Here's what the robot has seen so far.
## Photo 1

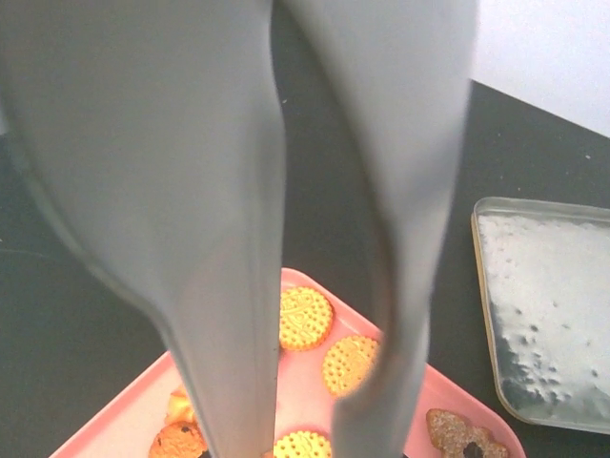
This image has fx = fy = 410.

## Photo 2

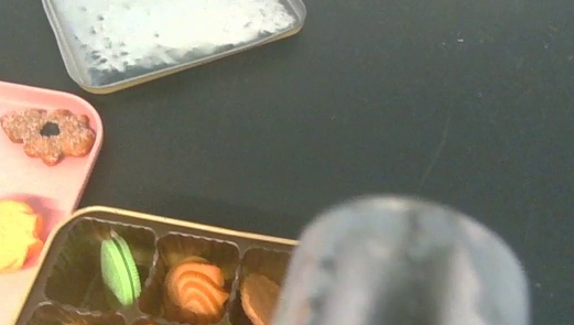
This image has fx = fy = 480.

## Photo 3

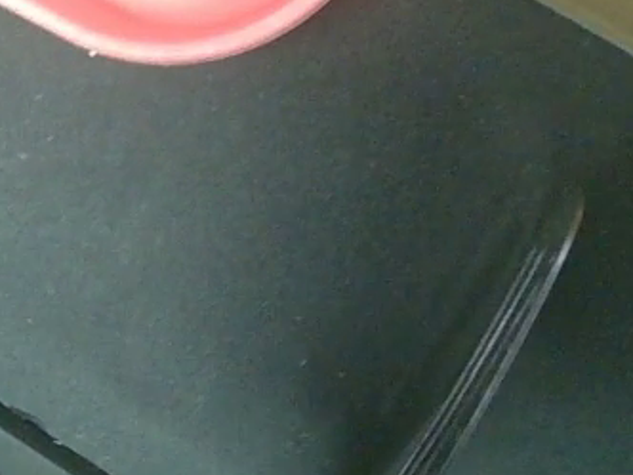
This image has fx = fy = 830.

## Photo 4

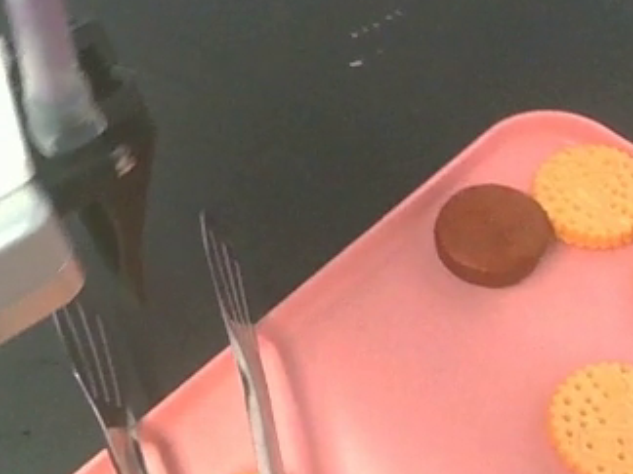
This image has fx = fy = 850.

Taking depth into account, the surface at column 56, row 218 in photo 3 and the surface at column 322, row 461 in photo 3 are 6.1 centimetres apart.
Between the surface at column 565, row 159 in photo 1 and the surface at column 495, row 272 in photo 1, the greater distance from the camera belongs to the surface at column 565, row 159 in photo 1.
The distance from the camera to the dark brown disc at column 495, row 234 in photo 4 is 34.7 centimetres.
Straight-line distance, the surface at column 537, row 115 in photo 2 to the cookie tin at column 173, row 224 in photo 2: 31.3 centimetres.
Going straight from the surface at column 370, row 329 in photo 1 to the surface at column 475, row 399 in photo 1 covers 7.8 centimetres.
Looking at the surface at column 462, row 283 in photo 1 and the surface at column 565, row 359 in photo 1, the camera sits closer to the surface at column 565, row 359 in photo 1.
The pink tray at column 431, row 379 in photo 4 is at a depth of 33.2 centimetres.
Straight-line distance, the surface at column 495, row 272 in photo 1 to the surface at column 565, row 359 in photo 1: 7.6 centimetres.
